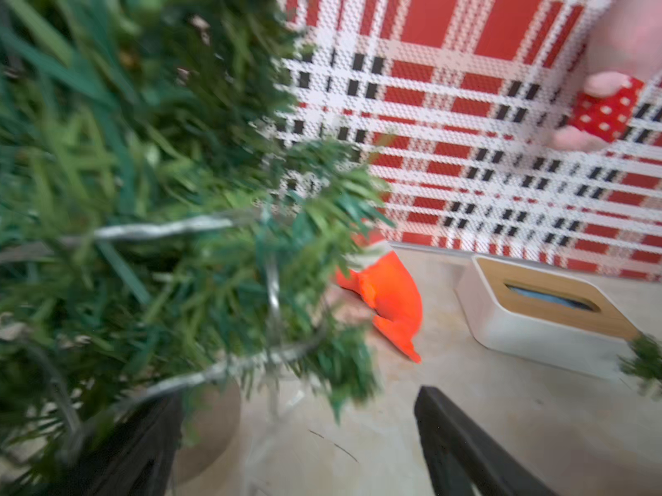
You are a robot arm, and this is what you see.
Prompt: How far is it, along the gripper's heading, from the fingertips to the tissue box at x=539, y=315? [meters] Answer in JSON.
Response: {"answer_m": 0.20}

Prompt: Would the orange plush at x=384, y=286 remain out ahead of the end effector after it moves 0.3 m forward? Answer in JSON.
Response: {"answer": false}

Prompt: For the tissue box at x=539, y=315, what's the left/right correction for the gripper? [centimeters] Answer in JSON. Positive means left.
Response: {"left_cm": -29}

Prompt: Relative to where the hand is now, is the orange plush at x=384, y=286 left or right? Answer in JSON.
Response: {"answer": "right"}

